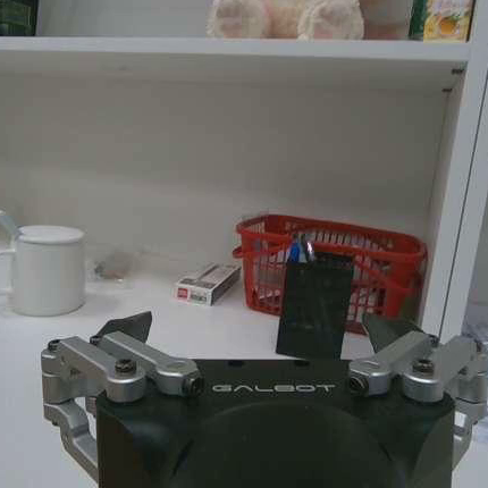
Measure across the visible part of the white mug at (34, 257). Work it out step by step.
True span ~ 10.9 cm
Edges: (34, 226), (34, 314)
Span in pixels = 314 - 226 = 88 px
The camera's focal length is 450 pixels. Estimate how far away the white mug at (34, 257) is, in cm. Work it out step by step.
Distance = focal length * true span / span in pixels = 450 * 10.9 / 88 = 55.7 cm
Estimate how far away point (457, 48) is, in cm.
43.0
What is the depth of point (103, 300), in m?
0.610
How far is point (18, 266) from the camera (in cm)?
52.7
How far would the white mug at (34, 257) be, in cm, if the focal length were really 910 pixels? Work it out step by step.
Distance = focal length * true span / span in pixels = 910 * 10.9 / 88 = 112.7 cm
